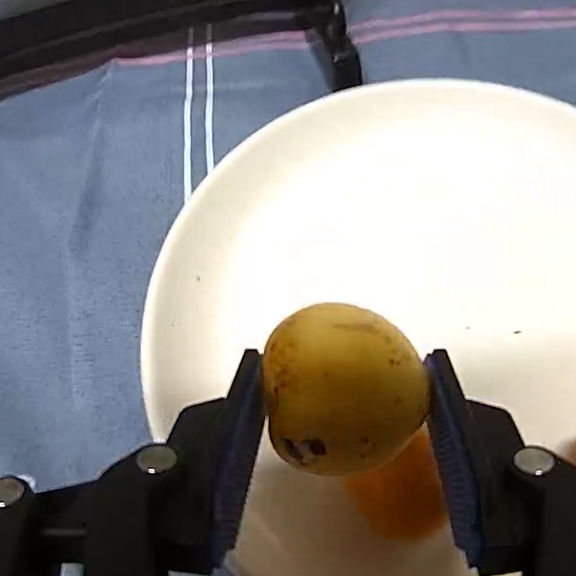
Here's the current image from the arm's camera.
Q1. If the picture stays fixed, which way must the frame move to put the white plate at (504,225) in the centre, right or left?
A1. Right.

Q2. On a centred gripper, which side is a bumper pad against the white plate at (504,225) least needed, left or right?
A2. Left.

